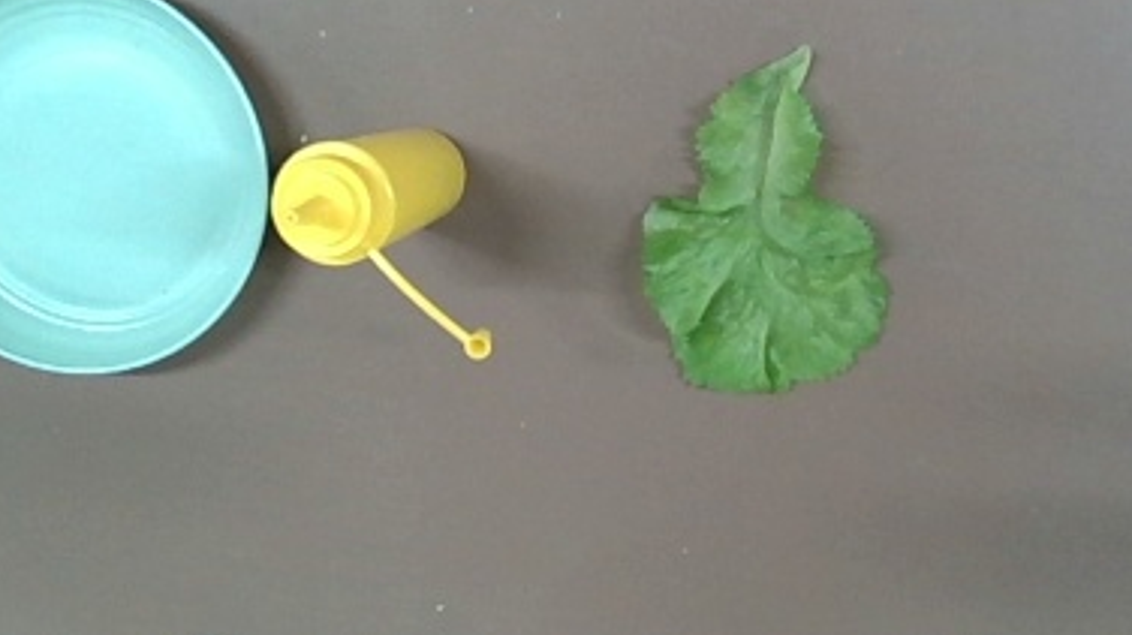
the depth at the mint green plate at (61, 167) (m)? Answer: 0.580
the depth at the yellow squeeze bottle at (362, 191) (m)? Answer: 0.434
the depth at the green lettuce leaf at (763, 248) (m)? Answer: 0.571
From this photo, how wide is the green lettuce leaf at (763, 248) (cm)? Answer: 10.2
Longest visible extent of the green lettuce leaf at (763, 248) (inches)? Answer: 5.6
